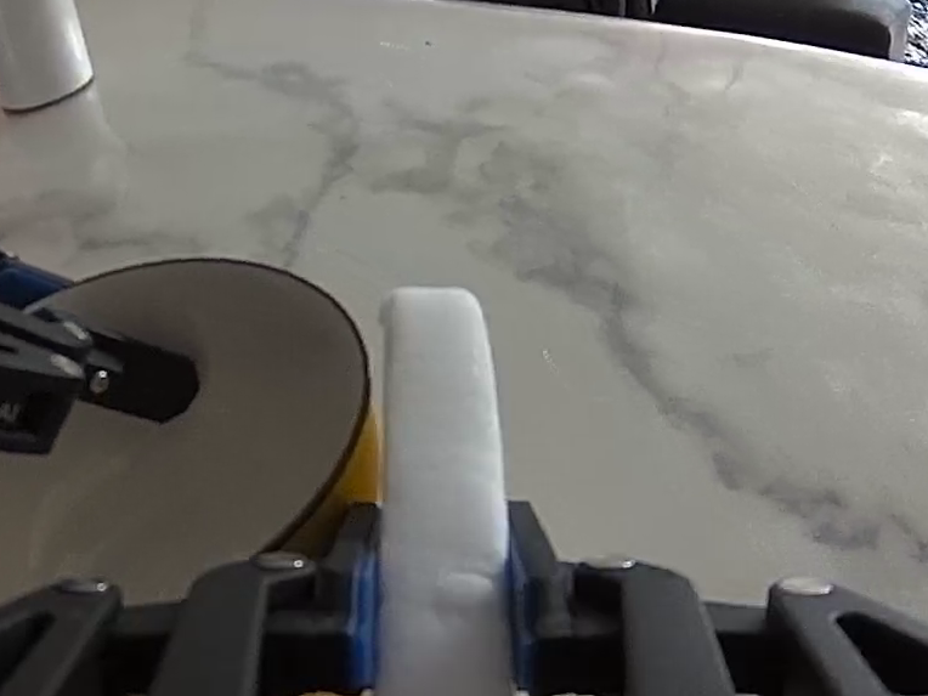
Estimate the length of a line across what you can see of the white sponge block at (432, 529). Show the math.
Physical size ≈ 1.7 cm
Opposite edges: (382, 528), (507, 532)
Size in the image = √((507 − 382)² + (532 − 528)²) = 125 px
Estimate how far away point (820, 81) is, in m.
0.42
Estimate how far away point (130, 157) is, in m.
0.44
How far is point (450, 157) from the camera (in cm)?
39.9
